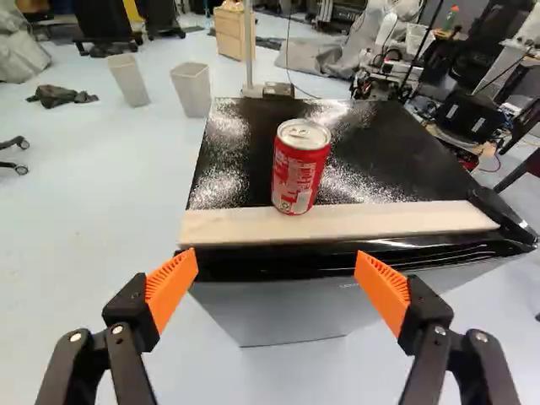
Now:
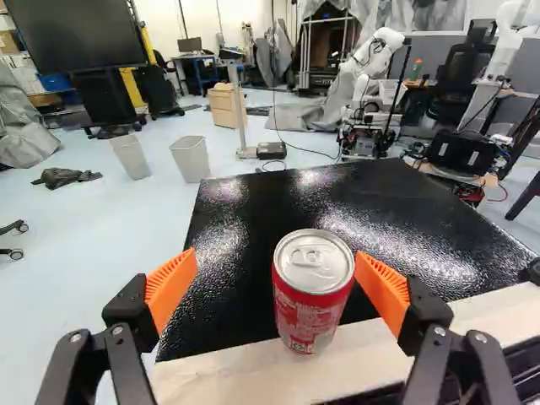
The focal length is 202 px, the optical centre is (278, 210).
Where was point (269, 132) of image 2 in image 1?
[278, 70]
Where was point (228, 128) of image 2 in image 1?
[233, 60]
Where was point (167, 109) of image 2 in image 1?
[166, 28]
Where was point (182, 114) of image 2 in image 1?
[183, 36]
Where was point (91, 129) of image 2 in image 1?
[83, 45]
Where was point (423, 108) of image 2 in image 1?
[447, 65]
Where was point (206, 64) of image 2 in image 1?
out of view
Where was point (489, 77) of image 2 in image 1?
[519, 39]
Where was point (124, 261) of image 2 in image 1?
[128, 186]
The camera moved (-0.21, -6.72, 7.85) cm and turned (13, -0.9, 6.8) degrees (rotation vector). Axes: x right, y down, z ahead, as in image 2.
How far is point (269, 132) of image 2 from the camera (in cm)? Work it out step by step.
Match in image 1: (278, 70)
Lens distortion: small
Corrected for the turn = (278, 70) rotated by (-13, 0.9, -6.8) degrees = (269, 130)
Parallax in y = 130 - 132 = -2 px, too small to triangulate
Estimated depth ≈ 314.3 cm
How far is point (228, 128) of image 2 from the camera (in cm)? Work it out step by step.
Match in image 1: (233, 60)
Lens distortion: small
Corrected for the turn = (233, 60) rotated by (-13, 0.9, -6.8) degrees = (229, 127)
Parallax in x = 229 - 228 = 1 px, too small to triangulate
Estimated depth ≈ 342.1 cm
